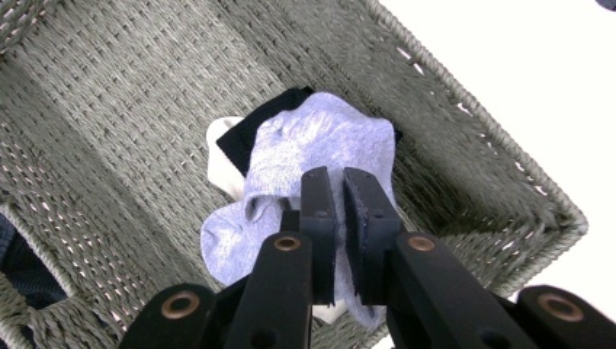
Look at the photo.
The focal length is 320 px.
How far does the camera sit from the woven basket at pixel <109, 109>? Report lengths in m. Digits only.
0.282
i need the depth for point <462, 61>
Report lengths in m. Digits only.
0.262
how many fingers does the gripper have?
it has two fingers.
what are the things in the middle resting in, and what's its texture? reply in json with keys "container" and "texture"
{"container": "basket", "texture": "woven"}
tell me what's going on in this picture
a black two-fingered gripper is over a grey woven basket, at a soft, pale lavender-grey piece of fabric that looks like a sock, with some black and white fabric under it.
